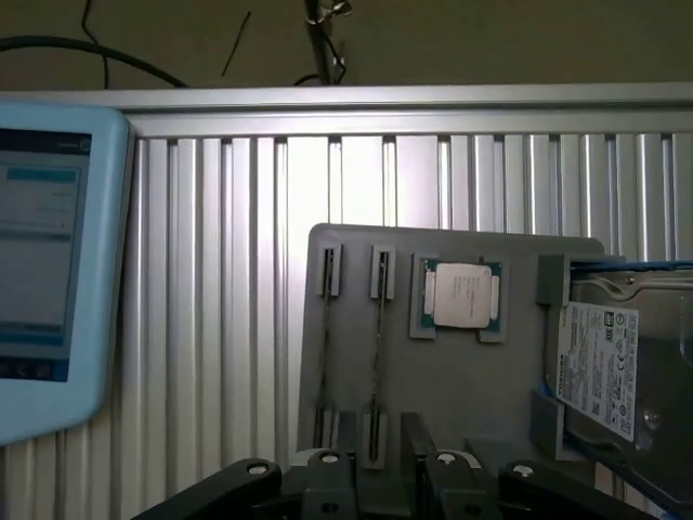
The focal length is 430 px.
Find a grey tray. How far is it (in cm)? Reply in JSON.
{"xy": [455, 380], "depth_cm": 29.5}
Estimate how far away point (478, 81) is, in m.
1.19
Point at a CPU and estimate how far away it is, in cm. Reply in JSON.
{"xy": [465, 298], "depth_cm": 28.4}
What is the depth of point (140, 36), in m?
1.23
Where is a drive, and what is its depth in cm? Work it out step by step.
Location: (617, 369)
Edges: (619, 263), (619, 473)
Apparent size = 473 - 263 = 210 px
True size ≈ 10.6 cm
Distance = focal length × true size / apparent size = 430 × 10.6 / 210 = 21.7 cm
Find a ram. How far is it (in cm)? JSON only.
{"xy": [375, 416], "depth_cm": 27.6}
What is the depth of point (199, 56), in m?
1.22
